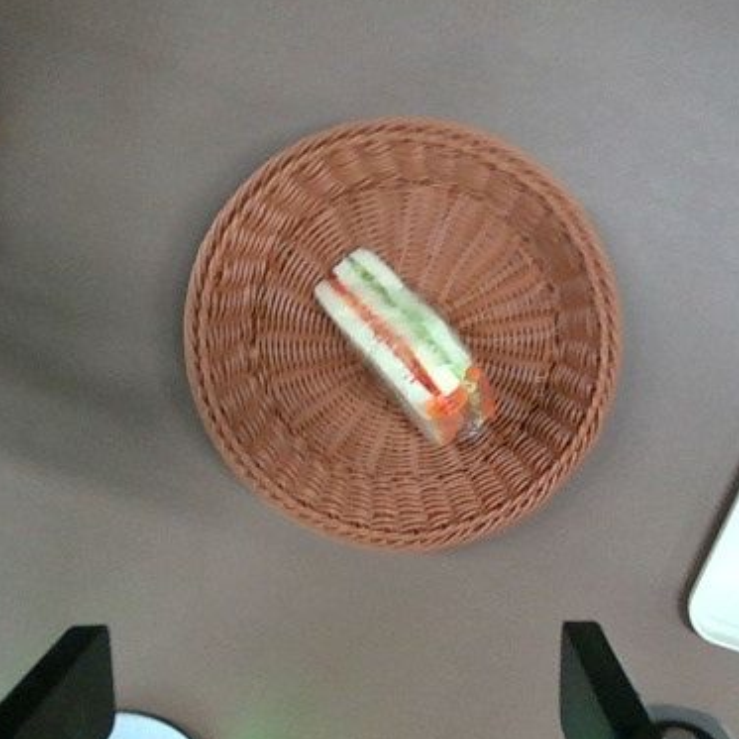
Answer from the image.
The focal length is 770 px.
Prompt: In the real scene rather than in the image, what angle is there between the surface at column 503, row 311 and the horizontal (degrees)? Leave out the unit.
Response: 3

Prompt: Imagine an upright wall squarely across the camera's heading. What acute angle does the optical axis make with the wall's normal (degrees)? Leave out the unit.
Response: 77

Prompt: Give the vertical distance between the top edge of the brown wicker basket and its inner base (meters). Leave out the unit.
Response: 0.041

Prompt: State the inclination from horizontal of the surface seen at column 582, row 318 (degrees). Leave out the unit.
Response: 60

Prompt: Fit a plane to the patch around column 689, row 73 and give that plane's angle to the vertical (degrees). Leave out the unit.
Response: 90

